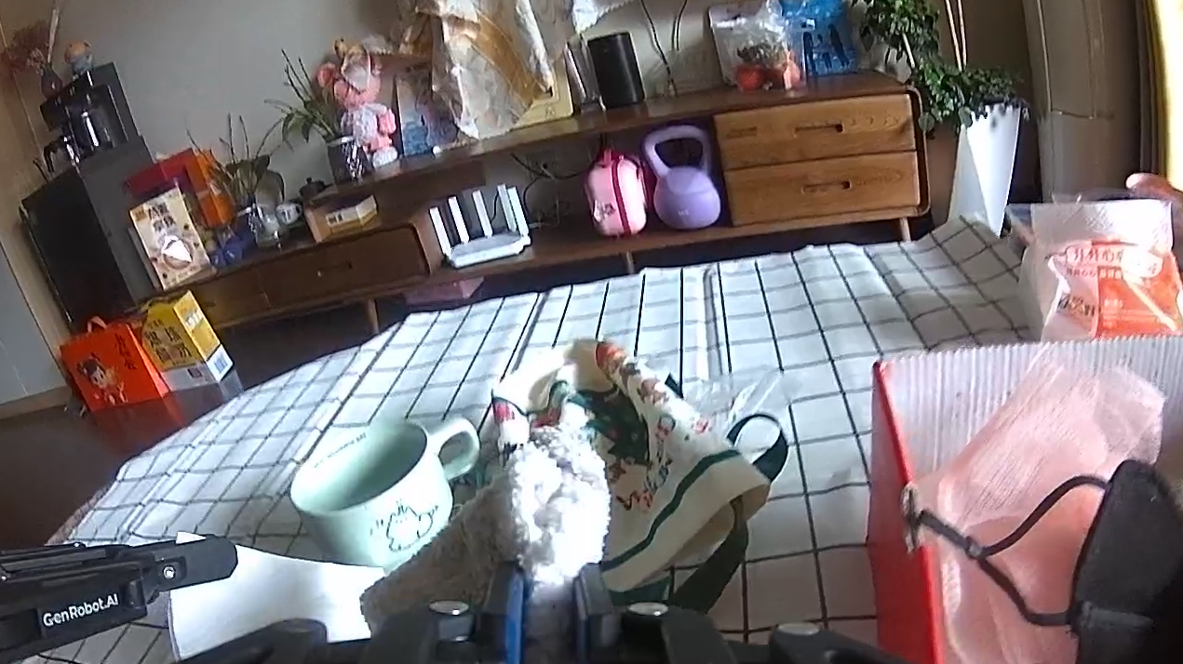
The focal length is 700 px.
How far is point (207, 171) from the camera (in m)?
2.180
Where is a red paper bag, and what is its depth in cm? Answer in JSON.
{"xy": [106, 363], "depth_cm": 223.5}
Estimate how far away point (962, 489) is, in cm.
22.1
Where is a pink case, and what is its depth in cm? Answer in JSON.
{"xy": [618, 182], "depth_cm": 171.8}
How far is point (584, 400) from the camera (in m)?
0.430
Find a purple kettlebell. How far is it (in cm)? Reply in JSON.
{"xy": [685, 199], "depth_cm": 168.6}
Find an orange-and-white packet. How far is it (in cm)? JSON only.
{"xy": [1099, 270], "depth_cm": 35.9}
